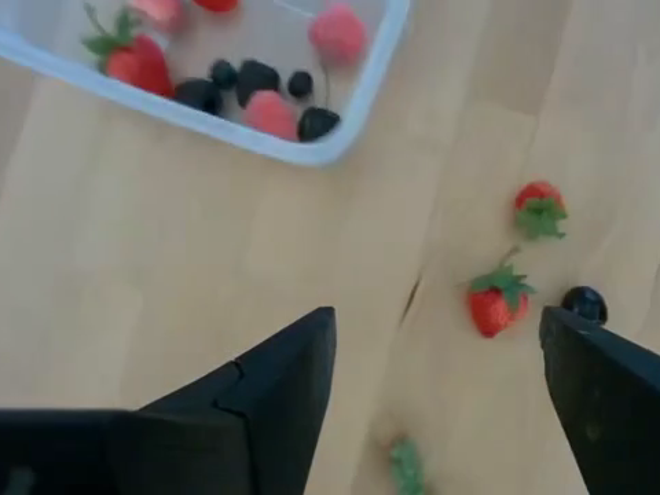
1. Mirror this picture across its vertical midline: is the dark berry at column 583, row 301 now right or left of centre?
left
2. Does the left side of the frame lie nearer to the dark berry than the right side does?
no
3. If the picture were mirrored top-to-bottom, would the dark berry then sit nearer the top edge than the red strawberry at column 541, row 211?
yes
